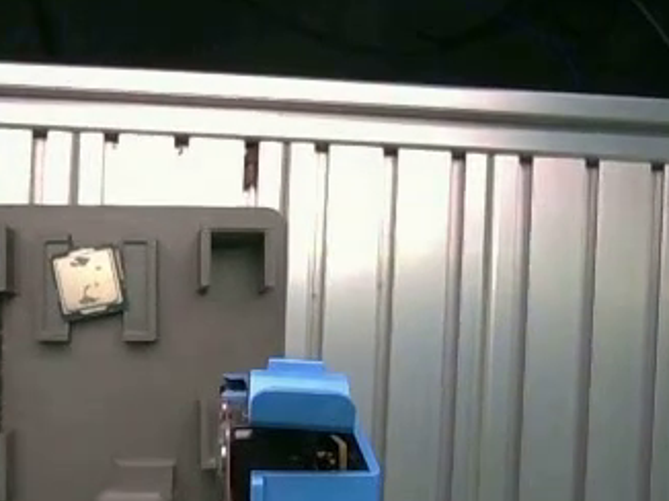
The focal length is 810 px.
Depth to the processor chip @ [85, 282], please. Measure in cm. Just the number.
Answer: 42.2
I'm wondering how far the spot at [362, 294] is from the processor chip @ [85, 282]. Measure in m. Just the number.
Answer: 0.155
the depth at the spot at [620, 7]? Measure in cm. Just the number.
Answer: 142.5
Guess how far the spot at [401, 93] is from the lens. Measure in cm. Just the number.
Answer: 48.1
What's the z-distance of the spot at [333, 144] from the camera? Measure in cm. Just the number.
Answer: 47.6
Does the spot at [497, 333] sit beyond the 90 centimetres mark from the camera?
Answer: no
